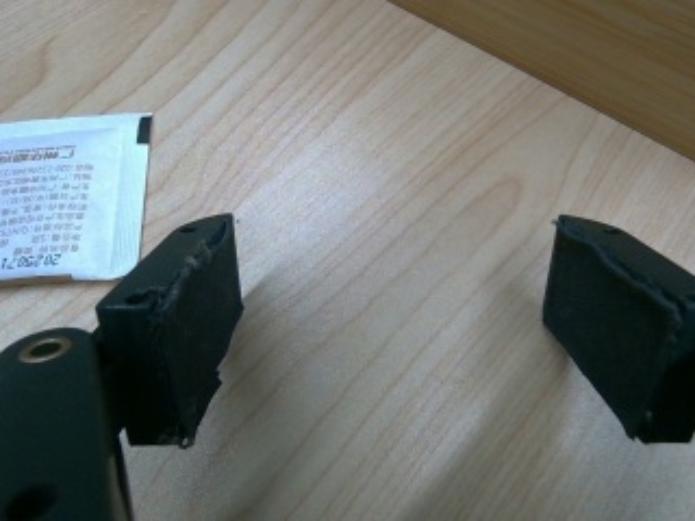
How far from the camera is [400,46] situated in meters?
0.138

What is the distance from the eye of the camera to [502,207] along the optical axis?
4.50 inches

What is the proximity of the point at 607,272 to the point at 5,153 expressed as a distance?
0.468 ft

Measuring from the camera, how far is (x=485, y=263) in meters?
0.108

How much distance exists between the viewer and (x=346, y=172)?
4.70 inches

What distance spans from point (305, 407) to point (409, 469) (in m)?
0.024

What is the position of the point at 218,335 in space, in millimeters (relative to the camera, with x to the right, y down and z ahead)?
(-22, 13, 83)

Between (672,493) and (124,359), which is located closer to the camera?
(124,359)

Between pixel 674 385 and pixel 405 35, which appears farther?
pixel 405 35

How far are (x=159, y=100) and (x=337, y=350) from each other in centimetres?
8.6

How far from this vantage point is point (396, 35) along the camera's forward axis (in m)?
0.140

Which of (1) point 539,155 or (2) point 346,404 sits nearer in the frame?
(2) point 346,404

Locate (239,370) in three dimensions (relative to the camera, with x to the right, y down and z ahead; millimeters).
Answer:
(-22, 23, 99)

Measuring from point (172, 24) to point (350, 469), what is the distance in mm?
135

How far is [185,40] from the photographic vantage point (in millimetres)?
141

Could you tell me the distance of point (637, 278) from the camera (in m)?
0.068

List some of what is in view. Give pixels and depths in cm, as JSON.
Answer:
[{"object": "white packet", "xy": [18, 196], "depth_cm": 11.8}]

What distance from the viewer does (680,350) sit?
0.061 meters
